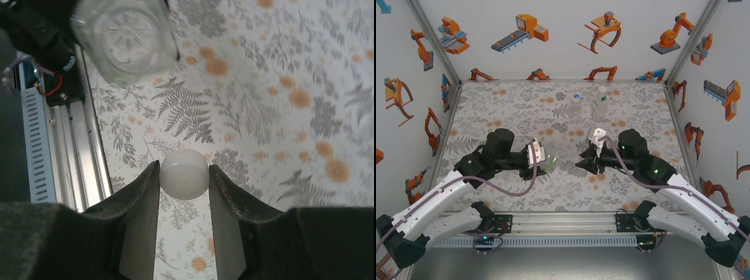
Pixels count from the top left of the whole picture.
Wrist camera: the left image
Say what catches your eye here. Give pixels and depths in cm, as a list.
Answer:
- white cap (184, 172): 13.4 cm

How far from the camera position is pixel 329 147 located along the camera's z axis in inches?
15.92

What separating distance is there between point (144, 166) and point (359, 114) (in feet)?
1.333

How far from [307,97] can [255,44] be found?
156 mm

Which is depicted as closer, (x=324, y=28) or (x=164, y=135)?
(x=164, y=135)

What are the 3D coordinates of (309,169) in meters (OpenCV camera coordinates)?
(0.207, 0.052, 0.391)

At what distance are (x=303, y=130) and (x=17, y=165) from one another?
51.5 cm

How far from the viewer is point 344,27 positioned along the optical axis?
0.503 meters

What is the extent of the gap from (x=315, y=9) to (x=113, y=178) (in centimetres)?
57.2

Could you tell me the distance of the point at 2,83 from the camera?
46.4cm

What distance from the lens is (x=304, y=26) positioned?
50.4cm

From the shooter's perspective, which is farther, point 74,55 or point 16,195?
point 74,55

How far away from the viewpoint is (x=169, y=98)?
0.444 metres

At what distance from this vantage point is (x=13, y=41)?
0.364 metres

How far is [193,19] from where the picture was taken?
51.5cm

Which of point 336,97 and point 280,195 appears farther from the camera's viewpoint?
point 336,97

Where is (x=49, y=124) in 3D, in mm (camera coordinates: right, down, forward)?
(-262, -29, 429)

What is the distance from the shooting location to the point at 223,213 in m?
0.089
